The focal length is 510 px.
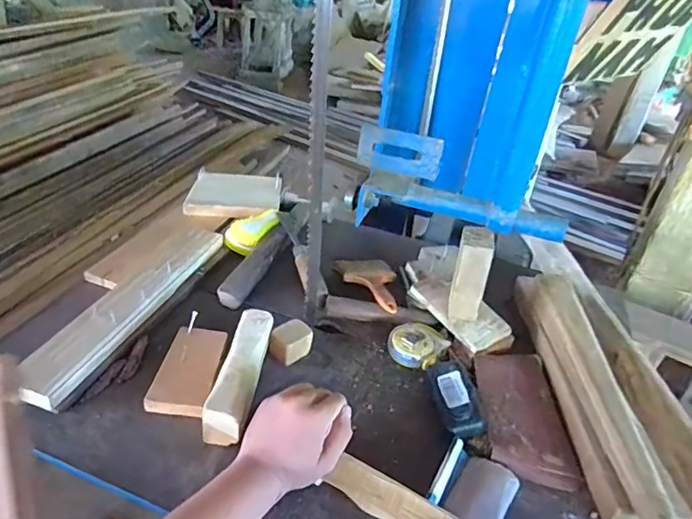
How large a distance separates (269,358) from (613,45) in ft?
1.92

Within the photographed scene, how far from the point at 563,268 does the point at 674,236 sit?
565 millimetres

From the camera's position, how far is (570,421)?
625 mm

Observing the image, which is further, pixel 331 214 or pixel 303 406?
pixel 331 214

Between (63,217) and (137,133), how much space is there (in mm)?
460

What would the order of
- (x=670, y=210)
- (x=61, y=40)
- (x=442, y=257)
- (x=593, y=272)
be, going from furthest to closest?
(x=593, y=272) > (x=61, y=40) > (x=670, y=210) > (x=442, y=257)

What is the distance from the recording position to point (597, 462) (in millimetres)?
567

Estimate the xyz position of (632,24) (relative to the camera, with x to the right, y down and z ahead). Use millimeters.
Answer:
(339, -280, 636)

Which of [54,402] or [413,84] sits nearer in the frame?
[54,402]

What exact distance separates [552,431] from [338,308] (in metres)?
0.31

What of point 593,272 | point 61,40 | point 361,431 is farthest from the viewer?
point 593,272

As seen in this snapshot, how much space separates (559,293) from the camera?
28.51 inches

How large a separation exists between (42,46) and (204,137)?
694 millimetres

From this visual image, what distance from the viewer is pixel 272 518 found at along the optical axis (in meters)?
0.49

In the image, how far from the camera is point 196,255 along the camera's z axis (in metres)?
0.79

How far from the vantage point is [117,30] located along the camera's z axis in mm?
1919

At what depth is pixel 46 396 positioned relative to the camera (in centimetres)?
53.1

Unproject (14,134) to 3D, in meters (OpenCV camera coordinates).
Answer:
(-1.027, -0.386, 1.491)

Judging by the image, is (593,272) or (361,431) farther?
(593,272)

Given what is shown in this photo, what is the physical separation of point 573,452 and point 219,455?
0.40 m

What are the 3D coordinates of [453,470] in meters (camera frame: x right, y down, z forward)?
(0.110, 0.221, 0.542)

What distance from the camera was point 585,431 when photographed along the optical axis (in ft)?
1.96

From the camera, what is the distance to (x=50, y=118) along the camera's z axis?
5.207 feet
